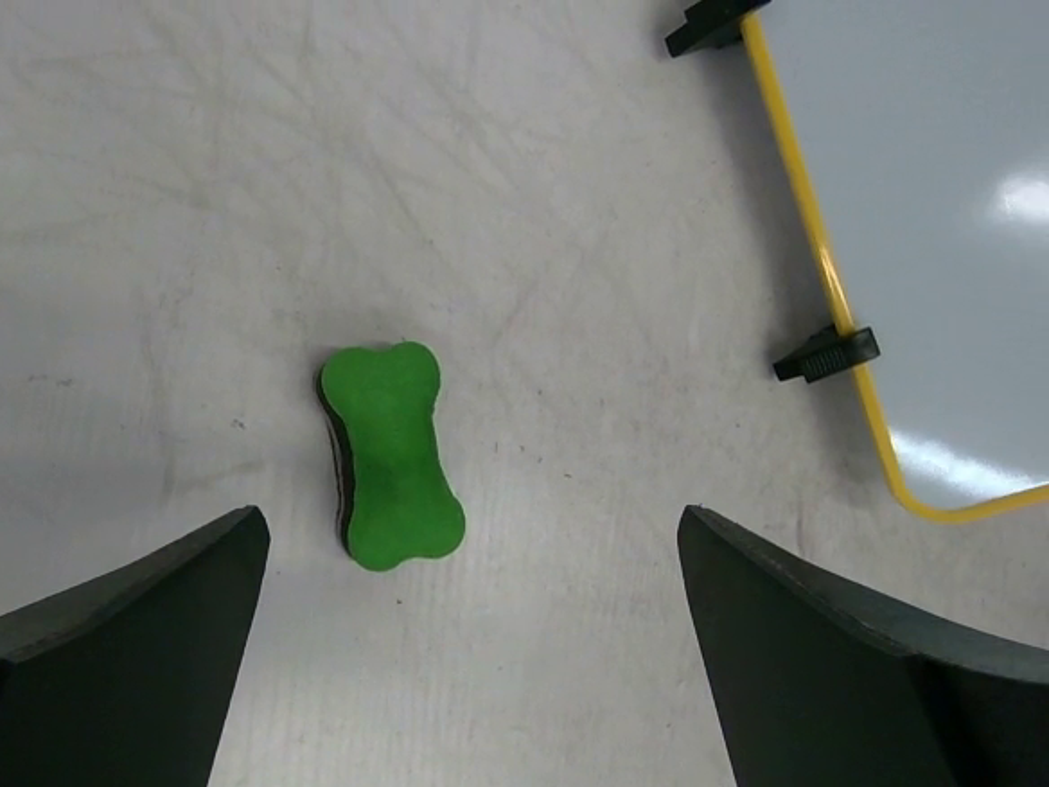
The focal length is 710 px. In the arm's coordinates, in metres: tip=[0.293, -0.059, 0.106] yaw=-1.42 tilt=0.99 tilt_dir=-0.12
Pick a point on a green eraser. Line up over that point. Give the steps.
Green eraser: at (399, 512)
Spot straight below the gripper: (379, 509)
Offset right in the image ≈ 0.007 m
Offset up in the image ≈ -0.001 m
Image right, in the arm's axes = (cos(yaw), sin(yaw)) = (cos(-1.42), sin(-1.42)) = (0.150, -0.989)
Image up, in the arm's axes = (-sin(yaw), cos(yaw)) = (0.989, 0.150)
Move = offset right · image right + offset up · image up = 0.007 · (0.150, -0.989) + (-0.001) · (0.989, 0.150) = (0.000, -0.007) m
Goal = tip + move = (0.293, -0.059) + (0.000, -0.007) = (0.293, -0.066) m
Distance to move = √(0.000² + (-0.007)²) = 0.007 m
Already lined up (within 0.02 m)? 0.007 < 0.02, so yes
